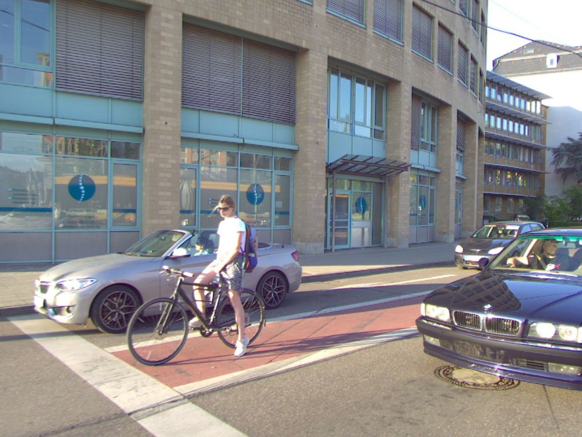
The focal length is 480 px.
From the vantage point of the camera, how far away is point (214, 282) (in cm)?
540

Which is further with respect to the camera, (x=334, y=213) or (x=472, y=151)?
(x=472, y=151)

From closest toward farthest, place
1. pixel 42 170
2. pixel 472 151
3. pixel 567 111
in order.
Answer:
pixel 42 170 < pixel 472 151 < pixel 567 111

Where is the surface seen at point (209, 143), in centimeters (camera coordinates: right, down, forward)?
(-253, -224, 1489)

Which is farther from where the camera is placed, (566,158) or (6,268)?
(566,158)

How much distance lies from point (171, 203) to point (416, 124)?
1335cm

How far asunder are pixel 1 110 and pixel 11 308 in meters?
6.17

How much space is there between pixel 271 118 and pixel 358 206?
5437mm

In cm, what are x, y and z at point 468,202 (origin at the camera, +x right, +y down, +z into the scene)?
(1081, -96, 2927)

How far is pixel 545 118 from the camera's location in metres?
60.7

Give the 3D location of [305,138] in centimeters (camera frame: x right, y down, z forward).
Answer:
(49, -266, 1651)

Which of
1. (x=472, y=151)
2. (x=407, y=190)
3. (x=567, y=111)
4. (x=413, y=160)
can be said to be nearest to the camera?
(x=407, y=190)

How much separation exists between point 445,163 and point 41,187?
18.9 metres

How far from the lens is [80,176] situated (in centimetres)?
1287

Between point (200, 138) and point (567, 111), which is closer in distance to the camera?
point (200, 138)

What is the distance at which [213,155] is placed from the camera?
57.9ft

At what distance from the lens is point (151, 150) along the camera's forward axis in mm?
13097

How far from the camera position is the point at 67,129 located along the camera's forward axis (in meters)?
12.7

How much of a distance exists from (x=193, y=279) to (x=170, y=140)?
29.2 ft

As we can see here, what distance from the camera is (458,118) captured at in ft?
81.8

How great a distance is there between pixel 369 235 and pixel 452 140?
798 cm

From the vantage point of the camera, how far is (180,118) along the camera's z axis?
1433 centimetres

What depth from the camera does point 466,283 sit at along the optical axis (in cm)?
501
